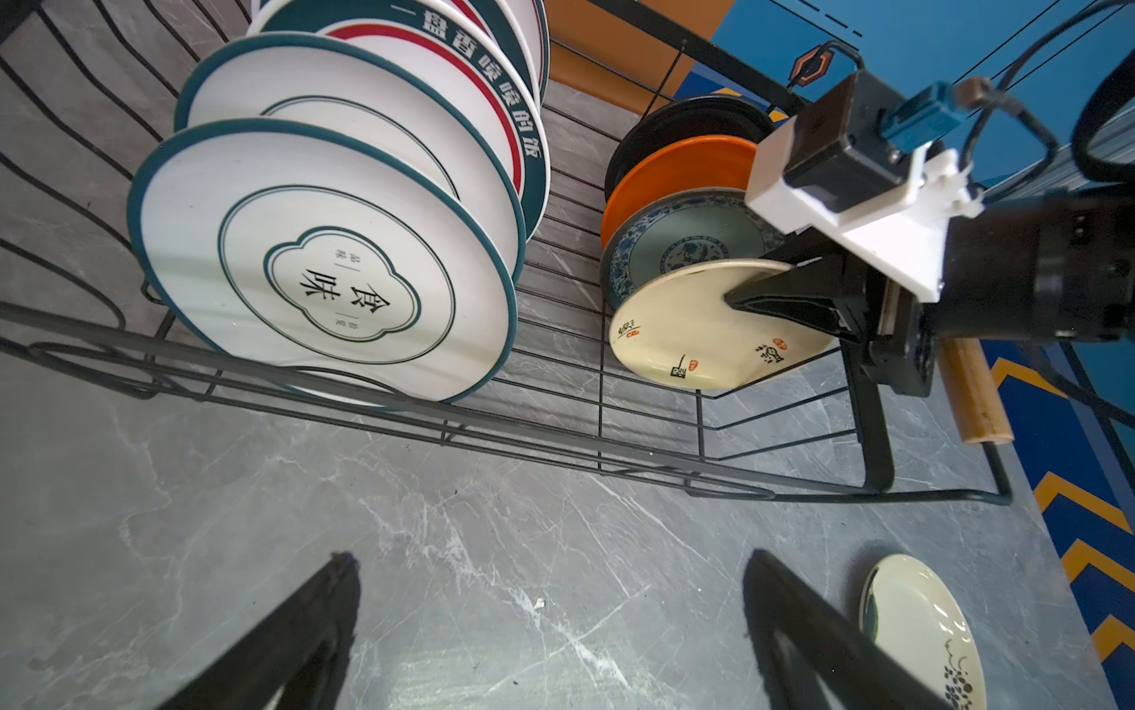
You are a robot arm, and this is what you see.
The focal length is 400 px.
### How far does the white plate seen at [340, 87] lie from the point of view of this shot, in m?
0.180 m

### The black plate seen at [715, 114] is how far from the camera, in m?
0.310 m

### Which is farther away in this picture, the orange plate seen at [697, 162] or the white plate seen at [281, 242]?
the orange plate

